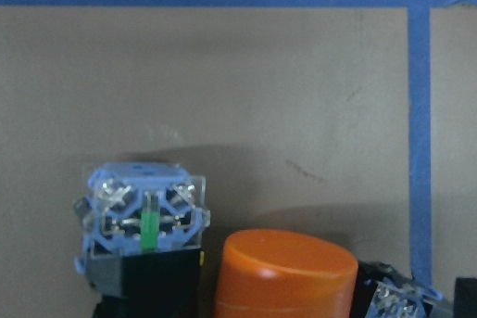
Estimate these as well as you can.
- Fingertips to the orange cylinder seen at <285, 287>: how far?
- 40 millimetres
